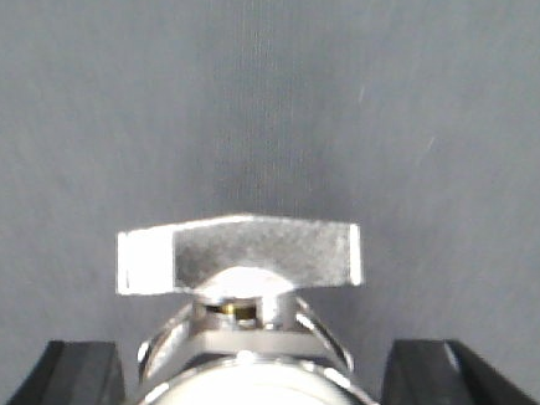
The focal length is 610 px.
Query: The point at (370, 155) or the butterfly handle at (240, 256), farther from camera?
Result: That's the point at (370, 155).
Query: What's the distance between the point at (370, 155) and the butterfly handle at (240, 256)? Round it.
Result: approx 0.23 m
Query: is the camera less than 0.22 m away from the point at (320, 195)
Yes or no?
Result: No
